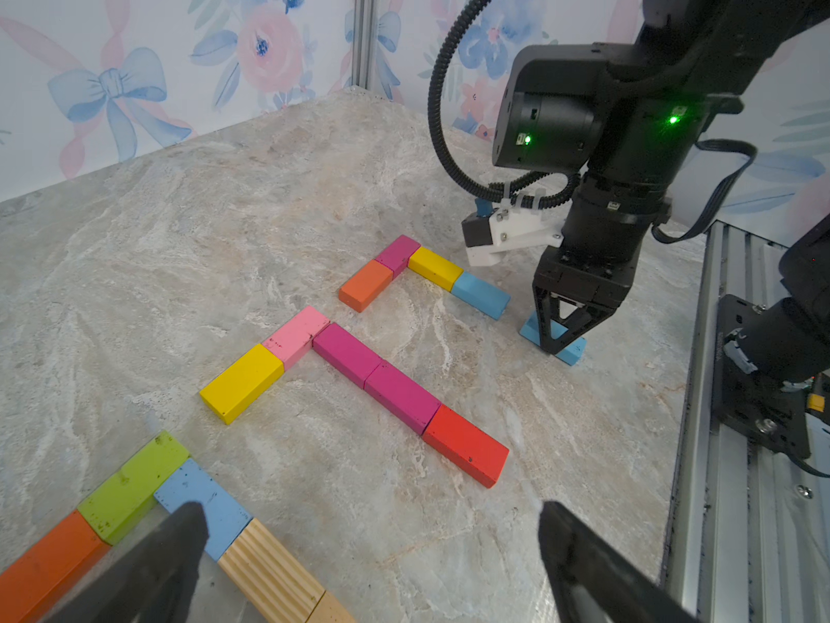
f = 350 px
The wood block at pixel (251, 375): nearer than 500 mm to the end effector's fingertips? yep
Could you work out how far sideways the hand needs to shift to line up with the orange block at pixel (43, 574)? Best guess: 185 mm to the left.
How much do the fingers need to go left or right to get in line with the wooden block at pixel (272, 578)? Probably 59 mm to the left.
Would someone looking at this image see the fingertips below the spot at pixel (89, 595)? Nope.
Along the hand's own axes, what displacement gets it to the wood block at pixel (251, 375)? The fingertips will meet the wood block at pixel (251, 375) after a gripper-frame move of 100 mm to the left, 80 mm down and 171 mm forward.
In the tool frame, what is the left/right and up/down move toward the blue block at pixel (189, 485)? The in-plane displacement from the gripper axis to the blue block at pixel (189, 485) amounts to 122 mm to the left and 109 mm down.
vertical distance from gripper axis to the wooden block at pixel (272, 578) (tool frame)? 132 mm down relative to the gripper axis.
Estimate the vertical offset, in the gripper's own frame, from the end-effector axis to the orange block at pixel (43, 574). That's 121 mm down, gripper frame.
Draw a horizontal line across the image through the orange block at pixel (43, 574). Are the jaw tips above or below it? In the image, the jaw tips are above the orange block at pixel (43, 574).
